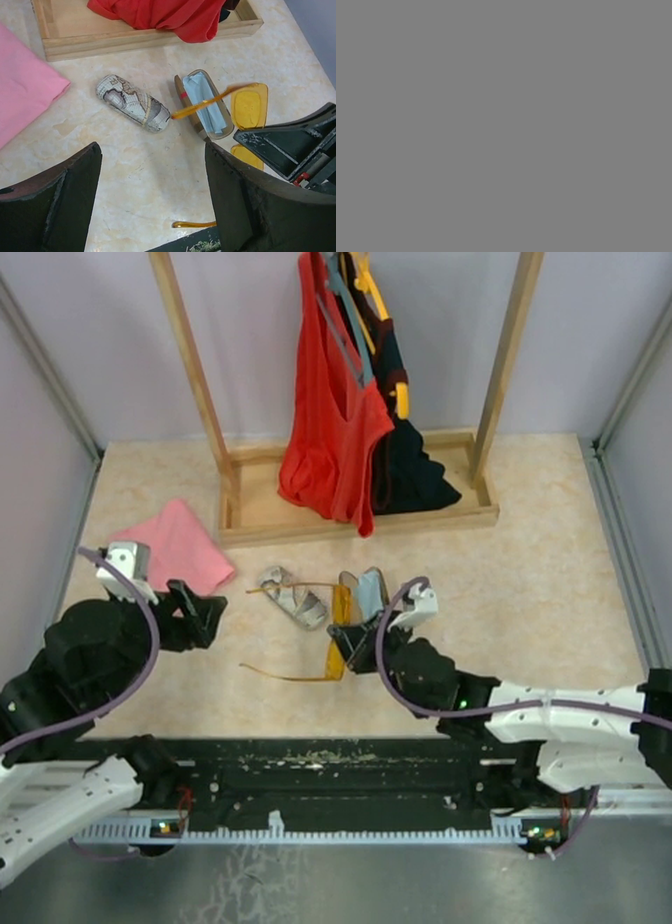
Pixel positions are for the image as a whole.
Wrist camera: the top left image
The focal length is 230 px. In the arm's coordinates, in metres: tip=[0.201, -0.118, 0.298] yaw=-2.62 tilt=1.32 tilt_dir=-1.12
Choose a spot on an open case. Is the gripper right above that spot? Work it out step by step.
Open case: pixel (179, 89)
Going straight down, the gripper lands at: (111, 196)
Offset right in the picture ≈ 0.116 m
Offset up in the picture ≈ 0.204 m
Picture right, in the arm's axes = (cos(yaw), sin(yaw)) = (cos(-2.62), sin(-2.62)) = (-0.867, -0.498)
Picture up, in the arm's axes = (-sin(yaw), cos(yaw)) = (0.498, -0.867)
Move = offset right × picture right + offset up × picture up = 0.116 × (-0.867, -0.498) + 0.204 × (0.498, -0.867) = (0.001, -0.235) m
Goal = tip + move = (0.201, -0.118) + (0.001, -0.235) = (0.202, -0.353) m
Length of the move = √(0.001² + (-0.235)²) = 0.235 m
Lined up (within 0.02 m)? 0.235 ≥ 0.02, so no
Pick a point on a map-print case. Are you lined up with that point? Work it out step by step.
Map-print case: pixel (133, 102)
Going straight down, the gripper lands at: (111, 196)
Offset right in the picture ≈ 0.024 m
Offset up in the picture ≈ 0.168 m
Picture right, in the arm's axes = (cos(yaw), sin(yaw)) = (cos(-2.62), sin(-2.62)) = (-0.867, -0.498)
Picture up, in the arm's axes = (-sin(yaw), cos(yaw)) = (0.498, -0.867)
Move = offset right × picture right + offset up × picture up = 0.024 × (-0.867, -0.498) + 0.168 × (0.498, -0.867) = (0.063, -0.158) m
Goal = tip + move = (0.201, -0.118) + (0.063, -0.158) = (0.264, -0.276) m
Length of the move = √(0.063² + (-0.158)²) = 0.170 m
Lined up (within 0.02 m)? 0.170 ≥ 0.02, so no
